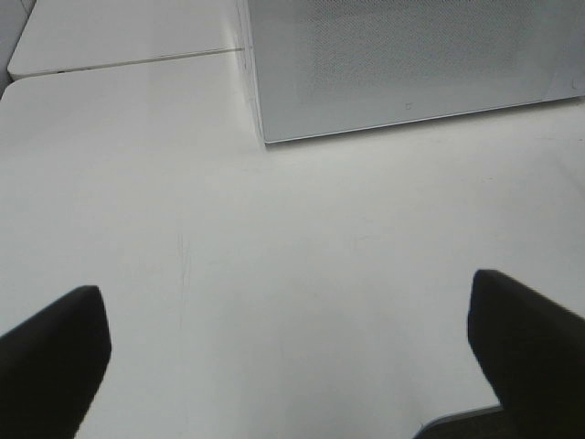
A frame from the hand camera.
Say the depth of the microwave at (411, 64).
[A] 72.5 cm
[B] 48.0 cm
[B]

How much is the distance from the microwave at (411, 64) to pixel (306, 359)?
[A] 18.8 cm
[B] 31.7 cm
[B]

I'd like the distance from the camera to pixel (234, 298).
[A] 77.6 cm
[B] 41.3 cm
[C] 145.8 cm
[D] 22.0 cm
[B]

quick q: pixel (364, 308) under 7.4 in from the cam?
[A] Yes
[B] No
[B]

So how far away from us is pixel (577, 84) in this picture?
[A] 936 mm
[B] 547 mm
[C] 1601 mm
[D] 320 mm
[B]

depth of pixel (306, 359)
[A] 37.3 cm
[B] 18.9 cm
[A]

